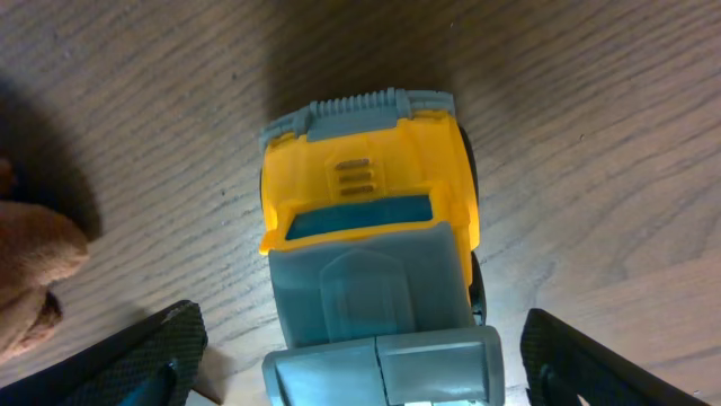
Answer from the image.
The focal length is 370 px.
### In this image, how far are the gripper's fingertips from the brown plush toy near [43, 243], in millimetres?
about 115 millimetres

